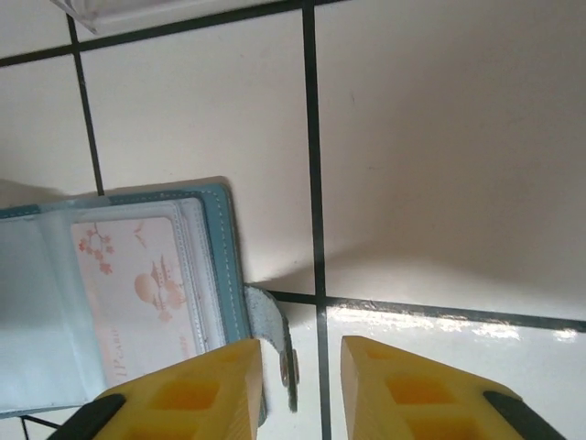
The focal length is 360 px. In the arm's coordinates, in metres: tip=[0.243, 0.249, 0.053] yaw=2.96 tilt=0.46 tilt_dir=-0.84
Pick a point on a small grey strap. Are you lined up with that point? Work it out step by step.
Small grey strap: pixel (269, 324)
Going straight down, the gripper lands at: (341, 298)
Error right in the picture ≈ -0.029 m
Error up in the picture ≈ -0.014 m
Picture right, in the arm's axes = (cos(yaw), sin(yaw)) = (cos(2.96), sin(2.96)) = (-0.984, 0.181)
Picture up, in the arm's axes = (-sin(yaw), cos(yaw)) = (-0.181, -0.984)
Move = error right * picture right + error up * picture up = -0.029 * (-0.984, 0.181) + (-0.014) * (-0.181, -0.984) = (0.031, 0.009) m
New position = tip + move = (0.243, 0.249) + (0.031, 0.009) = (0.274, 0.258) m
Distance to move = sqrt(0.031^2 + 0.009^2) = 0.032 m
Lined up (within 0.02 m)? 0.032 >= 0.02, so no
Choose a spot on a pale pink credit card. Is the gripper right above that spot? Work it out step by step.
Pale pink credit card: pixel (126, 257)
Going straight down, the gripper lands at: (341, 298)
Error right in the picture ≈ -0.097 m
Error up in the picture ≈ 0.009 m
Picture right, in the arm's axes = (cos(yaw), sin(yaw)) = (cos(2.96), sin(2.96)) = (-0.984, 0.181)
Picture up, in the arm's axes = (-sin(yaw), cos(yaw)) = (-0.181, -0.984)
Move = error right * picture right + error up * picture up = -0.097 * (-0.984, 0.181) + 0.009 * (-0.181, -0.984) = (0.094, -0.026) m
New position = tip + move = (0.243, 0.249) + (0.094, -0.026) = (0.337, 0.223) m
Distance to move = sqrt(0.094^2 + (-0.026)^2) = 0.098 m
Lined up (within 0.02 m)? 0.098 >= 0.02, so no
